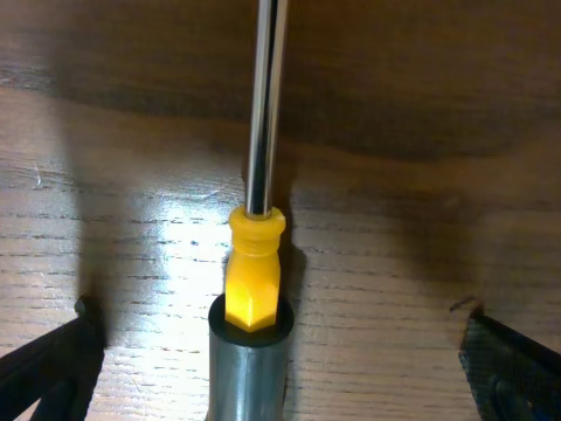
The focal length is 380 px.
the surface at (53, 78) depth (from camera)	6.7 cm
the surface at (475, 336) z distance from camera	8.8 cm
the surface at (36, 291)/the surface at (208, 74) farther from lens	the surface at (36, 291)
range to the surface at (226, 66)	6.6 cm
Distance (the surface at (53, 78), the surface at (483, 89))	7.7 cm
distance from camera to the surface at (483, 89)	6.7 cm
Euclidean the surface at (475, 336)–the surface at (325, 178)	5.2 cm
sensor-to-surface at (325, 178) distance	7.6 cm
